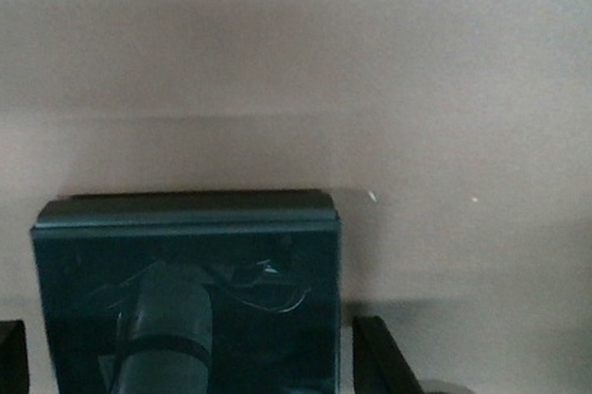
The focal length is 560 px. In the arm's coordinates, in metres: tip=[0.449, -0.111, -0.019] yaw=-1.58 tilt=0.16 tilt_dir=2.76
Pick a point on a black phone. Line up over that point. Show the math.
Black phone: pixel (195, 313)
Going straight down, the gripper lands at: (190, 329)
Offset right in the image ≈ 0.005 m
Offset up in the image ≈ 0.024 m
Image right, in the arm's axes = (cos(yaw), sin(yaw)) = (cos(-1.58), sin(-1.58)) = (-0.009, -1.000)
Image up, in the arm's axes = (-sin(yaw), cos(yaw)) = (1.000, -0.009)
Move = offset right × image right + offset up × image up = 0.005 × (-0.009, -1.000) + 0.024 × (1.000, -0.009) = (0.024, -0.005) m
Target = tip + move = (0.449, -0.111) + (0.024, -0.005) = (0.473, -0.116) m
Distance to move = √(0.024² + (-0.005)²) = 0.025 m
Lined up before moving (within 0.02 m)? 0.025 ≥ 0.02, so no
